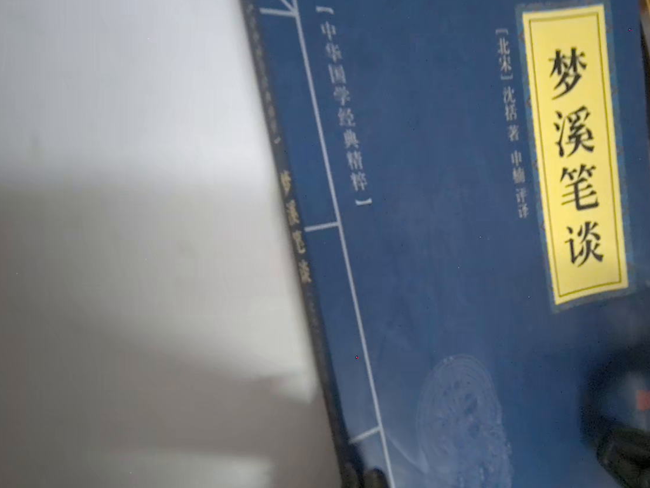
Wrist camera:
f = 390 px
Prompt: So how far away from us is the surface at (423, 43) in this picture?
Response: 11.5 cm

Prompt: Tell me the distance from the viewpoint to the surface at (112, 246).
Response: 8.6 cm

Prompt: The surface at (63, 236) and the surface at (572, 75): which of them is farther from the lens?
Response: the surface at (572, 75)

Prompt: What's the camera depth reading for the surface at (395, 465)?
Response: 10.2 cm

Prompt: depth from camera for the surface at (476, 386)
Response: 11.3 cm

Prompt: what depth is the surface at (19, 290) at
Response: 7.9 cm

